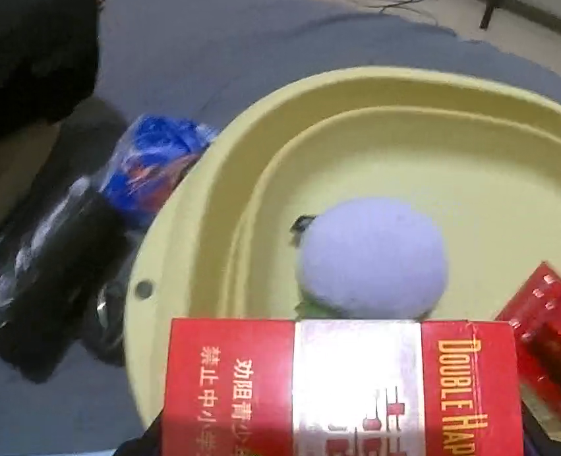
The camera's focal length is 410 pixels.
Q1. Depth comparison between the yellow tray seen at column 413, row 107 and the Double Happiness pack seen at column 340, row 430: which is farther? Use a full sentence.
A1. Between the yellow tray seen at column 413, row 107 and the Double Happiness pack seen at column 340, row 430, the more distant from the lens is the yellow tray.

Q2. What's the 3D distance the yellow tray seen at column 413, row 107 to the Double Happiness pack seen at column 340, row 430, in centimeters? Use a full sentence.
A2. The straight-line distance between the yellow tray seen at column 413, row 107 and the Double Happiness pack seen at column 340, row 430 is 15.7cm.

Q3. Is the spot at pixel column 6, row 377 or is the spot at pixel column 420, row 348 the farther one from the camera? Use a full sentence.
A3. From the camera's viewpoint, the farther of the spot at pixel column 6, row 377 and the spot at pixel column 420, row 348 is the spot at pixel column 6, row 377.

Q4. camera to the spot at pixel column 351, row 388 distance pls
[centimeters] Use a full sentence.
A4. The spot at pixel column 351, row 388 lies at roughly 8.3cm from the camera.

